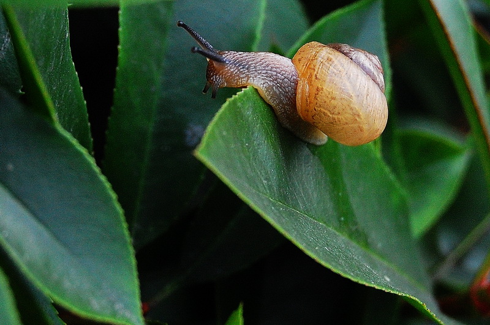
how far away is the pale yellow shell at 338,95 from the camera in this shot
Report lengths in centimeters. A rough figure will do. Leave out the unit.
10
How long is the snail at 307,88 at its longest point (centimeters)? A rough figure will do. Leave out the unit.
3
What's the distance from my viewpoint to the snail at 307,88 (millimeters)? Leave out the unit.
101
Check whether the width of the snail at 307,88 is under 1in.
yes
